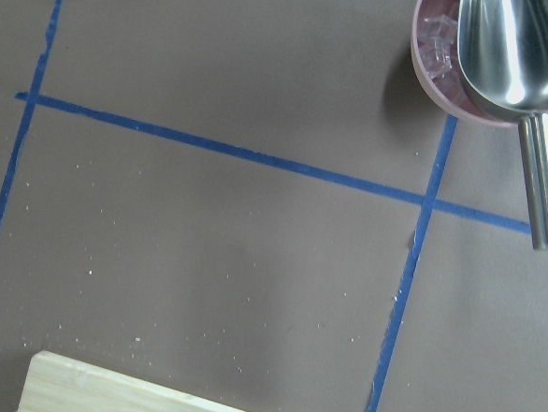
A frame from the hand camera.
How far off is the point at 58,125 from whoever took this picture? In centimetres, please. 42.8 centimetres
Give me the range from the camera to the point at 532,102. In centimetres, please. 30.4 centimetres
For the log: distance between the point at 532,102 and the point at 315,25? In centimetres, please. 20.4 centimetres
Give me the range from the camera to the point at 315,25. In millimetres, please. 411 millimetres
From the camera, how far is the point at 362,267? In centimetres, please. 40.6 centimetres
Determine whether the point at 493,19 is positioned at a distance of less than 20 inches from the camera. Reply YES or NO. YES
